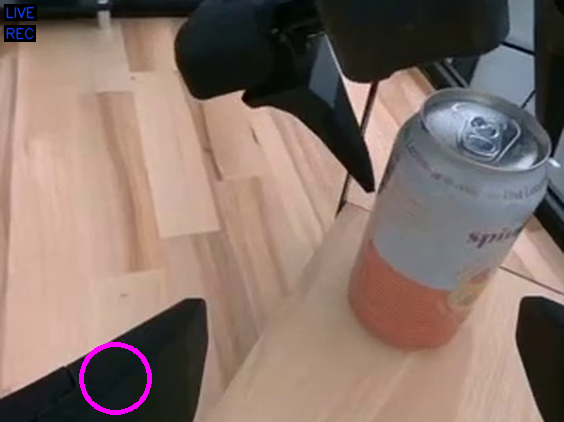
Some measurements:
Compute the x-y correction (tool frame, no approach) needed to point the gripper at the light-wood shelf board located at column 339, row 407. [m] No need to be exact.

Left 0.00 m and down 0.12 m.

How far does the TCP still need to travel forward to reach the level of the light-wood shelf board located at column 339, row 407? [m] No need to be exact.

0.12 m.

